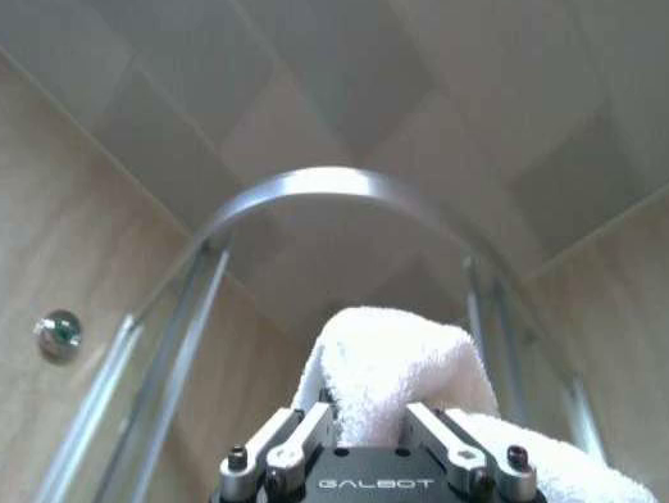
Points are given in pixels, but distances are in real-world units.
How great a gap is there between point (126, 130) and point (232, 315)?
1.852ft

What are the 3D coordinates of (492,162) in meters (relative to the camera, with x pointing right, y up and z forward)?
(0.461, 0.193, 1.204)

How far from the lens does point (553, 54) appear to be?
3.439ft

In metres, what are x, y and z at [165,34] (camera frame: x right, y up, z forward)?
(-0.457, 0.443, 1.150)

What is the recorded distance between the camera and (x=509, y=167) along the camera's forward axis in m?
1.206

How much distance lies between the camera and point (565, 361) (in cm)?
103.7

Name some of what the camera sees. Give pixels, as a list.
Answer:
- towel [395,367]

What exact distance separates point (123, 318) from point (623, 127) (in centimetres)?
144.0

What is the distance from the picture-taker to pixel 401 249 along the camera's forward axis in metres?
1.383

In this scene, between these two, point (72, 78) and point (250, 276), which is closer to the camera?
point (72, 78)

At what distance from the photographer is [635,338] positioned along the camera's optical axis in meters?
1.051

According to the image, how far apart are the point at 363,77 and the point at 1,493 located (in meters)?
1.091

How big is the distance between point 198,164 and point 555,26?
1.044 m

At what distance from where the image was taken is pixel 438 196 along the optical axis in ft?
4.229

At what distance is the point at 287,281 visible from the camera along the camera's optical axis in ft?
4.964

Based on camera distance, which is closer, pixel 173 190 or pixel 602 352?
pixel 602 352

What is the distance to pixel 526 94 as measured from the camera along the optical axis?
3.621 feet

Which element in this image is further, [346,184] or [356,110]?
[356,110]
